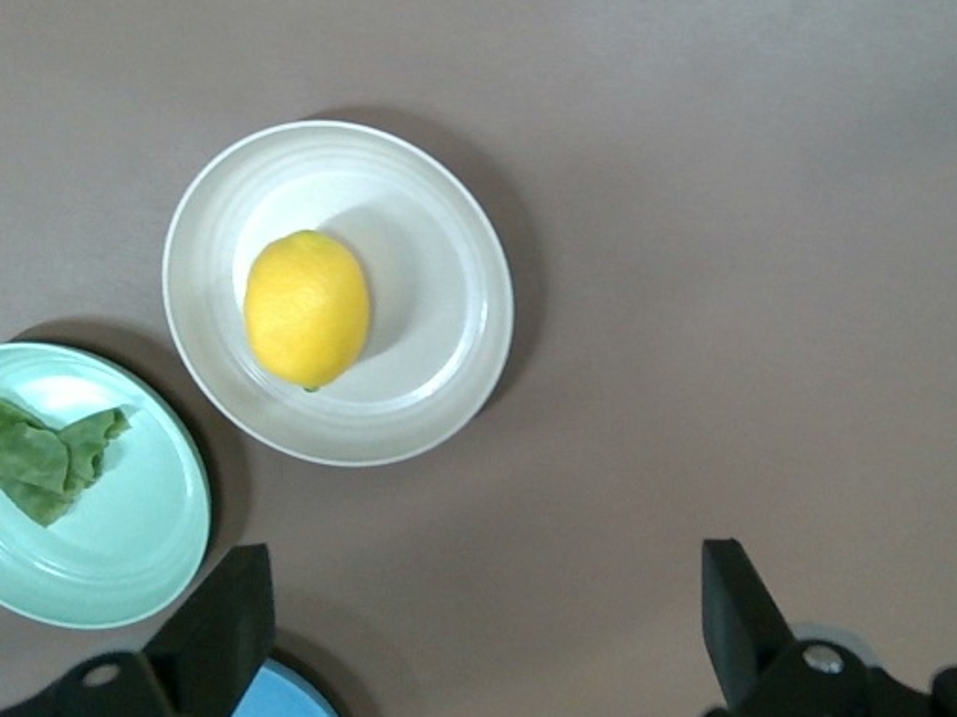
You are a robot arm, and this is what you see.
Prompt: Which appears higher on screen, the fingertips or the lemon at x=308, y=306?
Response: The lemon at x=308, y=306 is higher in the photo.

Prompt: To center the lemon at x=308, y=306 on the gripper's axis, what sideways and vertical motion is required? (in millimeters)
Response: To center the lemon at x=308, y=306 on the tool axis, the gripper moves 100 millimeters to the left and 27 millimeters up.

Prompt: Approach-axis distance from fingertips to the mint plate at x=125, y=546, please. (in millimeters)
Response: That'd be 298 millimeters.

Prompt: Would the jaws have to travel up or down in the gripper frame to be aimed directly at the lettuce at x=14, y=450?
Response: In the gripper frame, pointing straight at the lettuce at x=14, y=450 requires the gripper to move down.

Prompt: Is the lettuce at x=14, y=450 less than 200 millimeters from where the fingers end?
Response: no

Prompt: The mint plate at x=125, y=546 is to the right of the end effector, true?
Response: no

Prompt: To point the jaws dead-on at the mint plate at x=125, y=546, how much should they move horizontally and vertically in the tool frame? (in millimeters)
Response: Shift 256 millimeters to the left and 146 millimeters down.

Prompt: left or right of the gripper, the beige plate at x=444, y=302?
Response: Left, no doubt.

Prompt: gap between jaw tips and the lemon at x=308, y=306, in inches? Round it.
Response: Approximately 9 inches.

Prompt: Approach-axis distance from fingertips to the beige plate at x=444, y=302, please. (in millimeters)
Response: About 251 millimeters.

